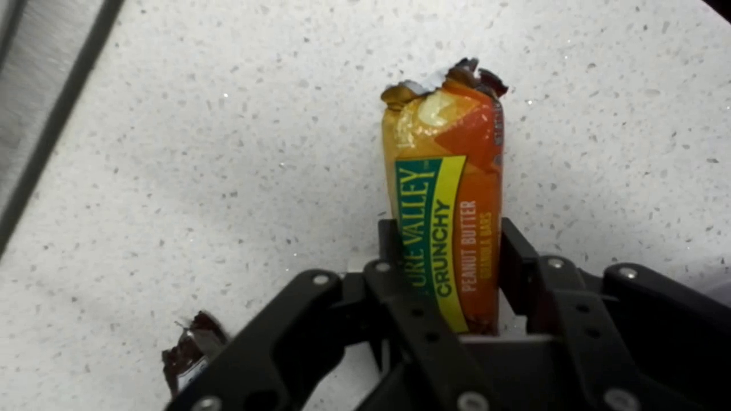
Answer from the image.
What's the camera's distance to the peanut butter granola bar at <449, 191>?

Approximately 0.143 m.

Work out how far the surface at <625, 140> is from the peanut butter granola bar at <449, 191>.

Approximately 0.082 m.

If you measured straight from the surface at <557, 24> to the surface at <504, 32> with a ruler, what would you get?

Approximately 0.020 m.

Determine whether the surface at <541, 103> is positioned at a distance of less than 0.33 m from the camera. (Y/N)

Y.

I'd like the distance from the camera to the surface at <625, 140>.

Approximately 0.167 m.

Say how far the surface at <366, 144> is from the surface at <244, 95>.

Approximately 0.054 m.

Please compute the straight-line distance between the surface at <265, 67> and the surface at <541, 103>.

Approximately 0.111 m.

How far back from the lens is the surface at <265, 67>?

Approximately 0.167 m.

